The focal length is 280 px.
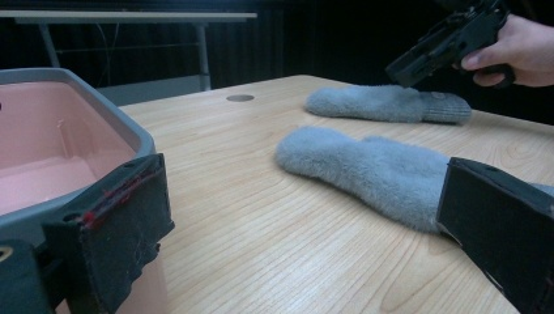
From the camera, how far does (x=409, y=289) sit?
15.4cm

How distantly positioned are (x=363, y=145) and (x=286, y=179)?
7.4cm

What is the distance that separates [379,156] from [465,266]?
0.308ft

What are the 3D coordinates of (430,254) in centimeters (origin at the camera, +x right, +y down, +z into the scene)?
(9.8, 6.2, 17.8)

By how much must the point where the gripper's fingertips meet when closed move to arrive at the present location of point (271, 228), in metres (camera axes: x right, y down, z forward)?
(-0.014, 0.044, 0.087)

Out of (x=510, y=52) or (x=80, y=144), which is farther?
(x=510, y=52)

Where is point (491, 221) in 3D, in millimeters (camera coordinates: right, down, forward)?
(55, 17, 72)

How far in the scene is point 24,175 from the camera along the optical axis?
25.9 cm

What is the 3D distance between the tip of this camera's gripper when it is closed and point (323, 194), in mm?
132

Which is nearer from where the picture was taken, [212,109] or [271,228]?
[271,228]

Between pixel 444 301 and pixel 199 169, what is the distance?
21.8 centimetres

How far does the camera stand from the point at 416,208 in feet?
0.636

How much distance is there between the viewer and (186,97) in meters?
0.520

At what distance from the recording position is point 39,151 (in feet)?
0.900

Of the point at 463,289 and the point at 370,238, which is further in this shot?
the point at 370,238

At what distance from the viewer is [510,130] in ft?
1.220

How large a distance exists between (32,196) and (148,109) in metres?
0.250

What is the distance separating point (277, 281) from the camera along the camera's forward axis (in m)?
0.159

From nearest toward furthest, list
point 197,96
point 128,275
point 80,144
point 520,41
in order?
point 128,275 < point 80,144 < point 520,41 < point 197,96

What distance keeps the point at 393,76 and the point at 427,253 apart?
28.9 centimetres

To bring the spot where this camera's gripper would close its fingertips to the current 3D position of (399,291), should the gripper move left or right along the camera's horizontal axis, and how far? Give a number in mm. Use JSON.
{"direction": "right", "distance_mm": 57}

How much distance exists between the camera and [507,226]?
6.8cm

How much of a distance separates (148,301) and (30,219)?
52 millimetres

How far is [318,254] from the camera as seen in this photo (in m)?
0.177

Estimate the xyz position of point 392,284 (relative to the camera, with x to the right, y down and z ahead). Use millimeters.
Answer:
(65, 71, 157)

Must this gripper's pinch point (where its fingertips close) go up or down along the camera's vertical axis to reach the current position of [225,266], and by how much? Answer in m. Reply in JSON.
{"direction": "down", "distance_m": 0.059}

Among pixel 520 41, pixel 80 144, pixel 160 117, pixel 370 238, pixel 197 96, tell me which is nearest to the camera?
pixel 370 238
